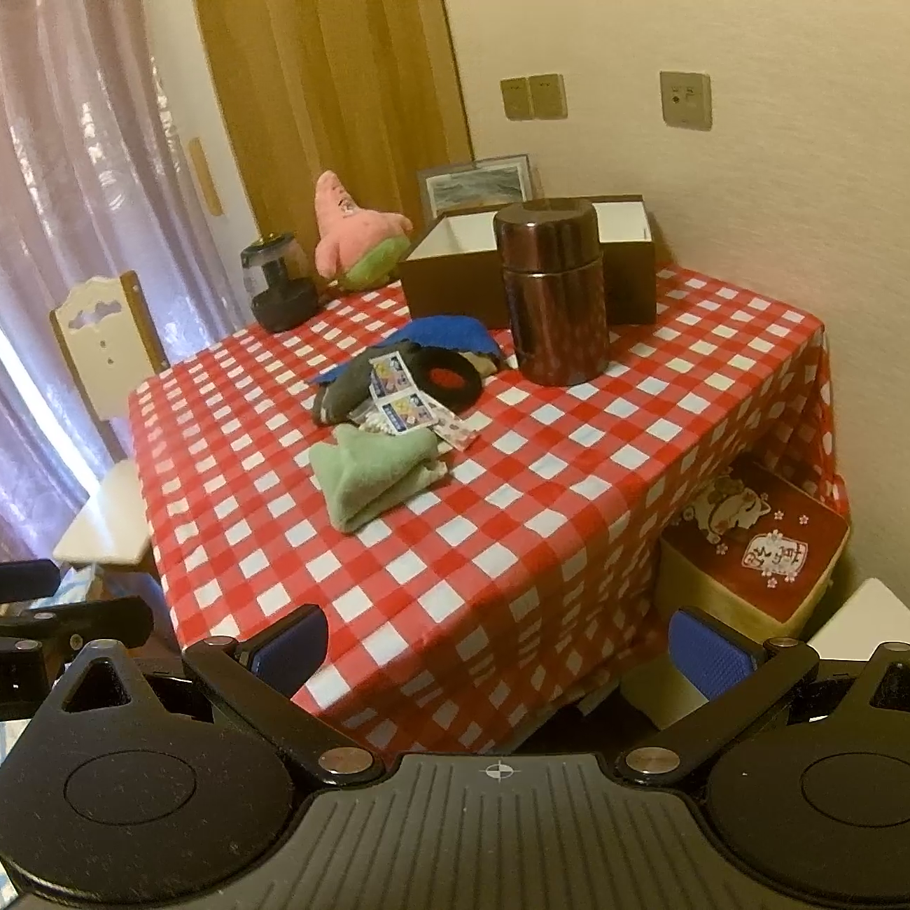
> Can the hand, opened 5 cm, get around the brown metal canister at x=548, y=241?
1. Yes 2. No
2
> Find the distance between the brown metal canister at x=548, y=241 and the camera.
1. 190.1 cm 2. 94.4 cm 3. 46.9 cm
3
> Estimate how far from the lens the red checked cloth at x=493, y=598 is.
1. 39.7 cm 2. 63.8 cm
1
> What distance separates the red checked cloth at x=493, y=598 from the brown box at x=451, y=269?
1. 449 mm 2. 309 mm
1
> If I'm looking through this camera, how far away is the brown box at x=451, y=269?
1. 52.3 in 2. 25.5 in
2
